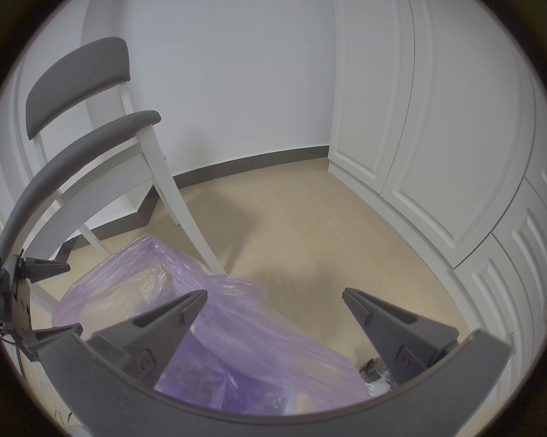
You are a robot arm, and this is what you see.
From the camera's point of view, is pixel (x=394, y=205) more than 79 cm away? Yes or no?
no

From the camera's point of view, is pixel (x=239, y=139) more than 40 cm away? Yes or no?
yes

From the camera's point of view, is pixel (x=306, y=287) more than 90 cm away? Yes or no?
no

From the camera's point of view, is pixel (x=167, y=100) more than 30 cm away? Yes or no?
yes

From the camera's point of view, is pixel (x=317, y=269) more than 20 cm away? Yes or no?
yes

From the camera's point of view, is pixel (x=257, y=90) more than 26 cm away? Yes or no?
yes

